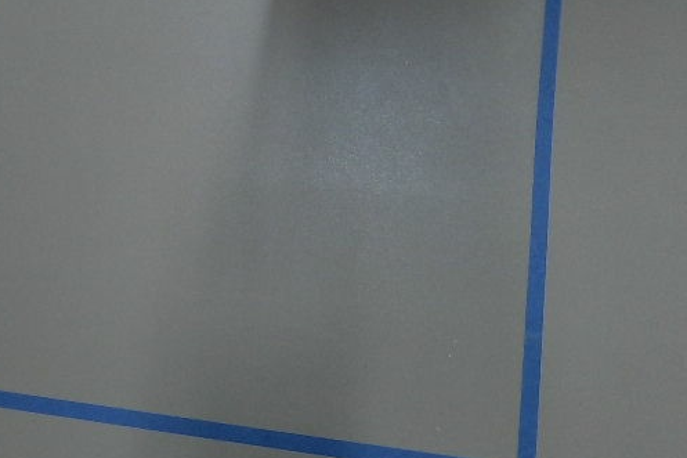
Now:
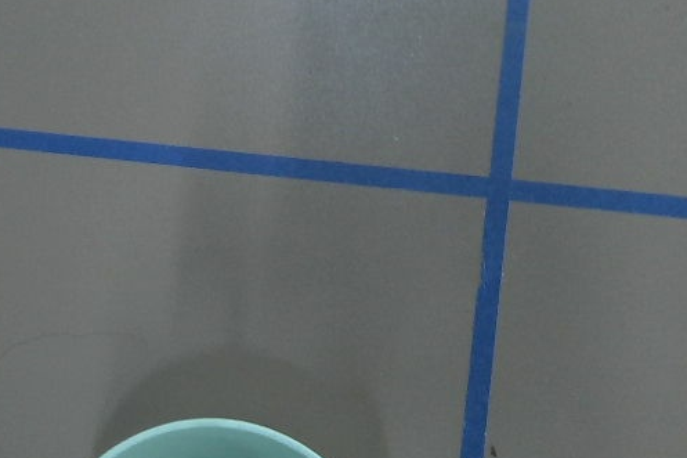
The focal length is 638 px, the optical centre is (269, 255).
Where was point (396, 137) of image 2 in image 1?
[439, 428]
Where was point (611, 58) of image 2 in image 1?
[612, 367]
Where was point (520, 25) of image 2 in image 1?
[537, 336]
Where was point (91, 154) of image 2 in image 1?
[186, 433]
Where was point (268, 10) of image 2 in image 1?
[332, 315]
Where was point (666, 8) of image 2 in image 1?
[655, 326]
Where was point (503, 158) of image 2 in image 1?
[528, 450]
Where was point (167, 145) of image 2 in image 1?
[249, 428]
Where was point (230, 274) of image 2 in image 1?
out of view
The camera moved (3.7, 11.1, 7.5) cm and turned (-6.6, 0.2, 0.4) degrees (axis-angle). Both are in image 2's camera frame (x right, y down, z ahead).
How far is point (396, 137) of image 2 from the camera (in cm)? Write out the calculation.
Same point in image 1: (439, 428)
Lens distortion: small
Corrected for the turn = (439, 428) rotated by (6.6, -0.2, -0.4) degrees = (434, 350)
Parallax in y = 350 - 137 = 213 px
Pixels from centre = 350 - 255 = 95 px
Depth = (focal length × move down - pixels from centre × move ahead) / parallax = (638 × 11.1 - 95 × 7.5) / 213 = (7081.8 - 712.5) / 213 = 6369.3 / 213 = 29.9 cm
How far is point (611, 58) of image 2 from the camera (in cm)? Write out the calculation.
Same point in image 1: (612, 367)
Lens distortion: small
Corrected for the turn = (612, 367) rotated by (6.6, -0.2, -0.4) degrees = (605, 290)
Parallax in y = 290 - 58 = 232 px
Pixels from centre = 290 - 255 = 35 px
Depth = (focal length × move down - pixels from centre × move ahead) / parallax = (638 × 11.1 - 35 × 7.5) / 232 = (7081.8 - 262.5) / 232 = 6819.3 / 232 = 29.4 cm
